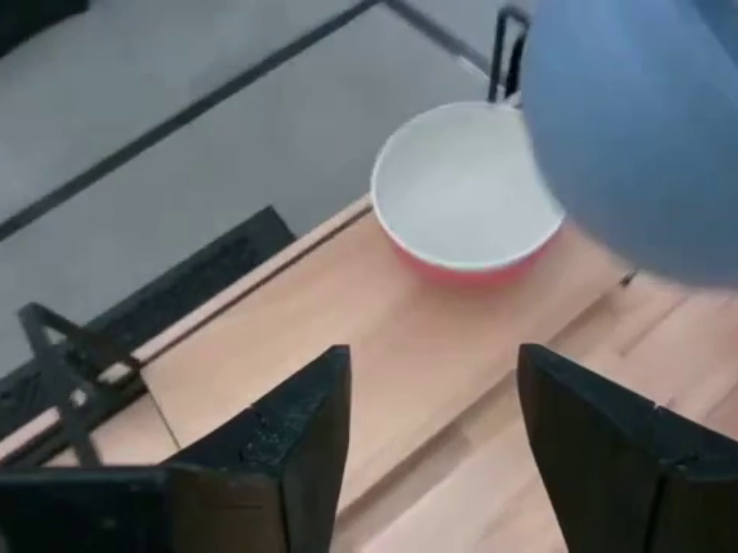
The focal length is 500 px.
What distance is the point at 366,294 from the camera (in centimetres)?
44.5

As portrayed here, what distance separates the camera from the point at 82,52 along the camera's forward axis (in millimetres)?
1852

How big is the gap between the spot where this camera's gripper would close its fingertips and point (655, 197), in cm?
9.1

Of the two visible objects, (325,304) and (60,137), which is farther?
(60,137)

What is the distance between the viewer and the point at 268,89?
5.509ft

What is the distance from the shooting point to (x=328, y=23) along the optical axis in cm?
180.1

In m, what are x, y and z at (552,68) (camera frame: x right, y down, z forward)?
(0.059, -0.067, 0.158)

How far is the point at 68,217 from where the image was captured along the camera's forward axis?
1.53 meters

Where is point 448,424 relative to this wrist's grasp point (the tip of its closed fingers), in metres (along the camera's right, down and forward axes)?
(0.049, 0.099, 0.287)

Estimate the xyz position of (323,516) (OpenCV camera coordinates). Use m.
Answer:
(-0.007, 0.039, 0.080)

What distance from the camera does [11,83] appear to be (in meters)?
1.82

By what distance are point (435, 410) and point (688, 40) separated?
31.7cm

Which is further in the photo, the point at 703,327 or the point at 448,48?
the point at 448,48

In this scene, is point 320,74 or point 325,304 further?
point 320,74

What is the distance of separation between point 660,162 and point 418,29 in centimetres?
180.7

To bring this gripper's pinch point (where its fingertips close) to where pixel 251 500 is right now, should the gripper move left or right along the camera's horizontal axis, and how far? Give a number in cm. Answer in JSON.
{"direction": "left", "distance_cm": 2.7}

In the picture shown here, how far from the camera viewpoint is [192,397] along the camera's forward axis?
16.62 inches

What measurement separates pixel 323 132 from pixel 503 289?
4.130 ft

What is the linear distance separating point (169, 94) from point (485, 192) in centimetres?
162.6

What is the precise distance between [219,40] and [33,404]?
1.50 meters

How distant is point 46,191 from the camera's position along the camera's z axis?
1.58m

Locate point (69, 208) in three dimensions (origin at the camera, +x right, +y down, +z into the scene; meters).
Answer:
(-0.905, -0.207, 1.541)

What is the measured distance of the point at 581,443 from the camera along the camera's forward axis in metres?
0.08

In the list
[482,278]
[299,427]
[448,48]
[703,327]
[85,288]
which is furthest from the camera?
[448,48]

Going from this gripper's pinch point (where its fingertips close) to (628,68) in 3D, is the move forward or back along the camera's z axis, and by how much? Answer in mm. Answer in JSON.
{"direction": "forward", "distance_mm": 26}

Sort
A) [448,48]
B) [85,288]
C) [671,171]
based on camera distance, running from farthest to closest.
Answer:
1. [448,48]
2. [85,288]
3. [671,171]

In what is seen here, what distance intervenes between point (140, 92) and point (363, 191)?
0.90m
